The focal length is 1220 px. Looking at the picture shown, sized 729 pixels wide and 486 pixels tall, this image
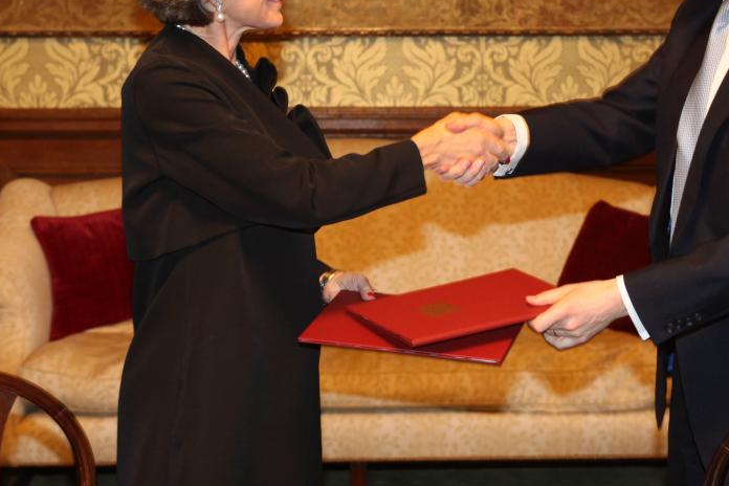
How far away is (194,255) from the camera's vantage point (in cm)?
225

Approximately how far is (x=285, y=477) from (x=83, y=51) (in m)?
2.88

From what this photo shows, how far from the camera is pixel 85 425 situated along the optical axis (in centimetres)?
382

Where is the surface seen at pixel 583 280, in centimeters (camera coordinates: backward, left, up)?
(-423, -76, -13)

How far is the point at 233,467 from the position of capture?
2.23m

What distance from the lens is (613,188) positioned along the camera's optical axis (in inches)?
178

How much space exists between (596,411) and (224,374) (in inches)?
75.3

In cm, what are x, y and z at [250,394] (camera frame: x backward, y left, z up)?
(-225, 20, -27)

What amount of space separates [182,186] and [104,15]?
8.59 ft

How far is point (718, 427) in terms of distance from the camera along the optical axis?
2220mm

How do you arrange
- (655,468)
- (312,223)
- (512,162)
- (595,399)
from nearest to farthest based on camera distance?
(312,223) < (512,162) < (595,399) < (655,468)

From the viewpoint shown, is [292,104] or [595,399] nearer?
[595,399]

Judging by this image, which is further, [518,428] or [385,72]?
[385,72]

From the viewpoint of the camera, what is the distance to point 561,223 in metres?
4.49

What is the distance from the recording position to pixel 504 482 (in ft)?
14.9

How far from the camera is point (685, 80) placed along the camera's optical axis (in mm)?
2412

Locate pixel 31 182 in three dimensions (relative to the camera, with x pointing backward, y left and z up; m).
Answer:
(-4.54, 1.21, 0.22)

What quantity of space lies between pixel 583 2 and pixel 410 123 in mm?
821

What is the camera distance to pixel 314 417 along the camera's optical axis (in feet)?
7.79

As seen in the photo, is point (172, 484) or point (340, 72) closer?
point (172, 484)

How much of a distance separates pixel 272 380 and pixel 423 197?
2350 millimetres

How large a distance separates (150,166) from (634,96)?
1.24m

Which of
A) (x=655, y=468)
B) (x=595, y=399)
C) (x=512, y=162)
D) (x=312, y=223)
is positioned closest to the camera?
(x=312, y=223)
